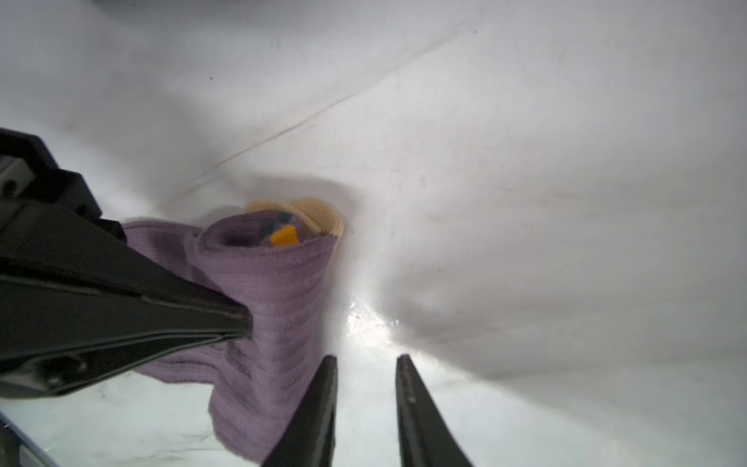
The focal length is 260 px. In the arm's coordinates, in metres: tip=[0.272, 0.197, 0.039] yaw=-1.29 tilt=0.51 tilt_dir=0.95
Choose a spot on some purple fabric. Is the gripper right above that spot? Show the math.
Purple fabric: pixel (260, 370)
Going straight down, the gripper lands at: (381, 332)
Error right in the picture ≈ -0.044 m
Error up in the picture ≈ -0.009 m
Picture right, in the arm's axes = (cos(yaw), sin(yaw)) = (cos(-1.29), sin(-1.29)) = (0.277, -0.961)
Picture up, in the arm's axes = (-sin(yaw), cos(yaw)) = (0.961, 0.277)
Move = error right × picture right + error up × picture up = -0.044 × (0.277, -0.961) + (-0.009) × (0.961, 0.277) = (-0.021, 0.040) m
New position = tip + move = (0.272, 0.197) + (-0.021, 0.040) = (0.251, 0.237) m
Distance to move = √((-0.021)² + 0.040²) = 0.045 m
Lined up (within 0.02 m)? 0.045 ≥ 0.02, so no
